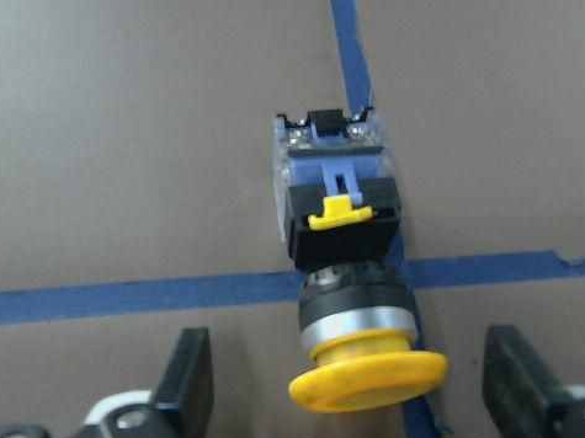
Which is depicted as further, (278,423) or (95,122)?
(95,122)

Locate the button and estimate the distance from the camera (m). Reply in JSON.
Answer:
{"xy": [339, 217], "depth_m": 0.139}

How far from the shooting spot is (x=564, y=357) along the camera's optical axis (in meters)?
0.166

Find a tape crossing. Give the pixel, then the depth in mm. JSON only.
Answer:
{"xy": [456, 267], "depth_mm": 178}

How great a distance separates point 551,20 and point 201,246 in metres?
0.174

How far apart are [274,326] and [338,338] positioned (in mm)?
36

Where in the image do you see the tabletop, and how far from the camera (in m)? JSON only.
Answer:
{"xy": [89, 107], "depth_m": 0.201}

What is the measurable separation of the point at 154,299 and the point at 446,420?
0.089 metres

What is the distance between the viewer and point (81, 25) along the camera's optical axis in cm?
22.0

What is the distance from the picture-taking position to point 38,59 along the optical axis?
0.691 feet

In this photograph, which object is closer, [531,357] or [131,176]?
[531,357]

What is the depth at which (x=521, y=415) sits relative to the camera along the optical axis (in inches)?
4.84

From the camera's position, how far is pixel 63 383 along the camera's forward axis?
0.156 m

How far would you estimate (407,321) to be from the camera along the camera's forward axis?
13.8 cm

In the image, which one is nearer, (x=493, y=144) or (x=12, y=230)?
(x=12, y=230)

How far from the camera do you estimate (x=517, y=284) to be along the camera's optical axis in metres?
0.177

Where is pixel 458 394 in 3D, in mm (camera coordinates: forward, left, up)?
(159, -46, -49)

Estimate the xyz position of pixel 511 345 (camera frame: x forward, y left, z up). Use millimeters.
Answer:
(136, -52, -30)

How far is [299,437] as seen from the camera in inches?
5.99

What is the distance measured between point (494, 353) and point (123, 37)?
6.71 inches
